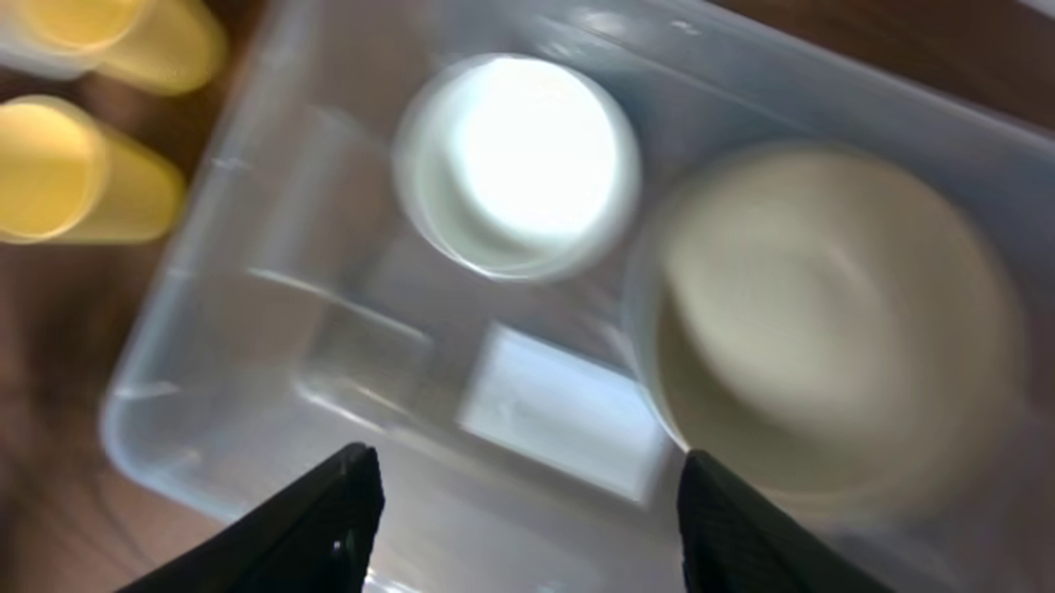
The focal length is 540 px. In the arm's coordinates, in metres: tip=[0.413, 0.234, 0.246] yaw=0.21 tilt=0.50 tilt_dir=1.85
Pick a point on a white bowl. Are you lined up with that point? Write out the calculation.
White bowl: pixel (518, 167)
Where the gripper would land: (538, 375)
Gap right in the image ≈ -0.012 m
Gap up in the image ≈ 0.126 m
Image right, in the arm's axes = (cos(yaw), sin(yaw)) = (cos(0.21), sin(0.21)) = (0.978, 0.208)
Image up, in the arm's axes = (-sin(yaw), cos(yaw)) = (-0.208, 0.978)
Move = gap right × image right + gap up × image up = -0.012 × (0.978, 0.208) + 0.126 × (-0.208, 0.978) = (-0.038, 0.121) m
Goal = tip + move = (0.413, 0.234) + (-0.038, 0.121) = (0.375, 0.355) m
Distance to move = √((-0.038)² + 0.121²) = 0.127 m
Lined up (within 0.02 m)? 0.127 ≥ 0.02, so no
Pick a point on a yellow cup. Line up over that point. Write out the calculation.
Yellow cup: pixel (126, 196)
Where the gripper would land: (538, 375)
Gap right in the image ≈ -0.232 m
Gap up in the image ≈ 0.103 m
Image right, in the arm's axes = (cos(yaw), sin(yaw)) = (cos(0.21), sin(0.21)) = (0.978, 0.208)
Image up, in the arm's axes = (-sin(yaw), cos(yaw)) = (-0.208, 0.978)
Move = gap right × image right + gap up × image up = -0.232 × (0.978, 0.208) + 0.103 × (-0.208, 0.978) = (-0.248, 0.052) m
Goal = tip + move = (0.413, 0.234) + (-0.248, 0.052) = (0.165, 0.286) m
Distance to move = √((-0.248)² + 0.052²) = 0.253 m
Already lined up (within 0.02 m)? 0.253 ≥ 0.02, so no
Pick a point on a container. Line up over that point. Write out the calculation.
Container: pixel (323, 338)
Where the gripper would land: (538, 375)
Gap right in the image ≈ -0.142 m
Gap up in the image ≈ 0.023 m
Image right, in the arm's axes = (cos(yaw), sin(yaw)) = (cos(0.21), sin(0.21)) = (0.978, 0.208)
Image up, in the arm's axes = (-sin(yaw), cos(yaw)) = (-0.208, 0.978)
Move = gap right × image right + gap up × image up = -0.142 × (0.978, 0.208) + 0.023 × (-0.208, 0.978) = (-0.144, -0.007) m
Goal = tip + move = (0.413, 0.234) + (-0.144, -0.007) = (0.269, 0.227) m
Distance to move = √((-0.144)² + (-0.007)²) = 0.144 m
Already lined up (within 0.02 m)? 0.144 ≥ 0.02, so no
